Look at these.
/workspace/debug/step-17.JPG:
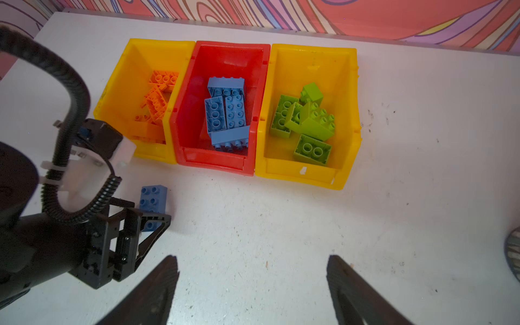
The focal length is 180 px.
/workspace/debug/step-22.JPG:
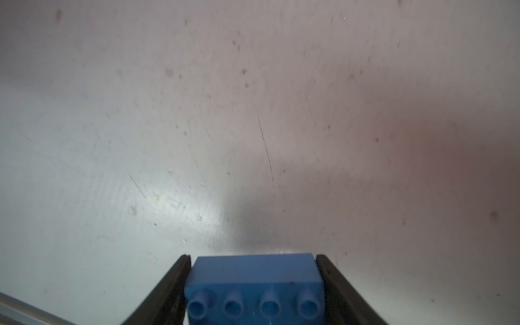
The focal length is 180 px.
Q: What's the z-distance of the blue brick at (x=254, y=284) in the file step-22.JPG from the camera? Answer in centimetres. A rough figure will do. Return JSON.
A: {"value_cm": 8}
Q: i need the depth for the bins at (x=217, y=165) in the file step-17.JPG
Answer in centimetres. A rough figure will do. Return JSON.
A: {"value_cm": 27}
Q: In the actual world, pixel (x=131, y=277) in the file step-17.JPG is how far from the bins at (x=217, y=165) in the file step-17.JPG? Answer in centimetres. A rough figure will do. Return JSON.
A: {"value_cm": 19}
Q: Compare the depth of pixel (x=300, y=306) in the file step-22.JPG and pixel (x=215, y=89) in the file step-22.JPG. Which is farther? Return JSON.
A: {"value": "pixel (x=215, y=89) in the file step-22.JPG"}
